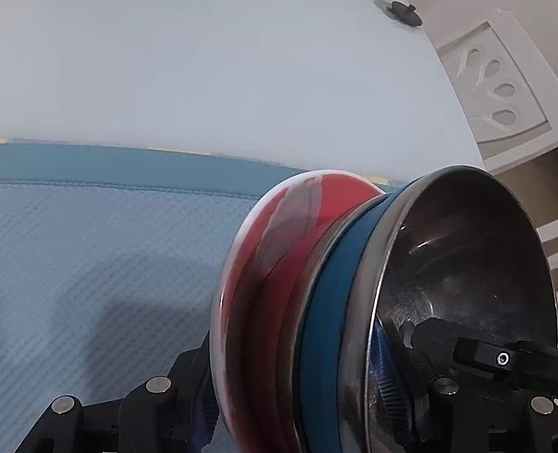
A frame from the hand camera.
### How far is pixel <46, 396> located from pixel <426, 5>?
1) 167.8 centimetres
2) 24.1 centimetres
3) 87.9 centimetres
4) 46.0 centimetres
3) 87.9 centimetres

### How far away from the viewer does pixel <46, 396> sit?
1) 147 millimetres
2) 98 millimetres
1) 147 millimetres

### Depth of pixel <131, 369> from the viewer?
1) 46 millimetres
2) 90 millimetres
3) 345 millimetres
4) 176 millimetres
4) 176 millimetres

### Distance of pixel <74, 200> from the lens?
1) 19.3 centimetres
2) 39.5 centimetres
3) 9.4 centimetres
1) 19.3 centimetres

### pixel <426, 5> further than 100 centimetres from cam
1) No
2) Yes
1) No

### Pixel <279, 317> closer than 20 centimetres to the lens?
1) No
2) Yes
2) Yes

